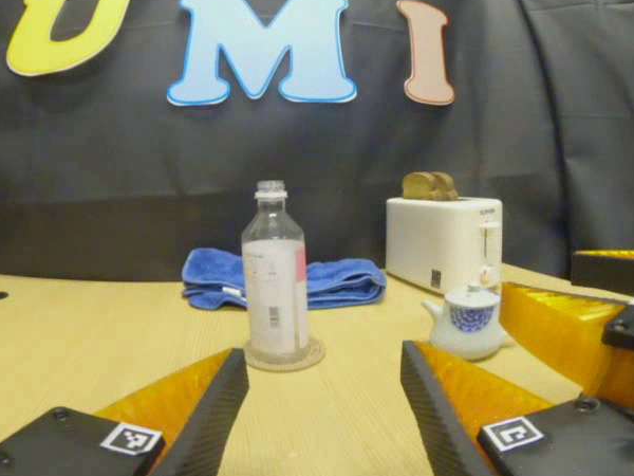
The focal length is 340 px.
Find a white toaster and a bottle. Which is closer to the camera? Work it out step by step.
White toaster: at (443, 234), depth ~ 52.0 cm
Bottle: at (274, 236), depth ~ 31.5 cm
Depths: 31.5 < 52.0
Closer to the camera: bottle
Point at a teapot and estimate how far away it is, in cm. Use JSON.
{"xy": [467, 329], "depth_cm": 30.6}
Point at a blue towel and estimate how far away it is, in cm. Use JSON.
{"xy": [345, 281], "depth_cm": 53.1}
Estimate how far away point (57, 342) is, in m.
0.334
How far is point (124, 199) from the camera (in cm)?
60.2
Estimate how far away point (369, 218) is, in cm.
69.0
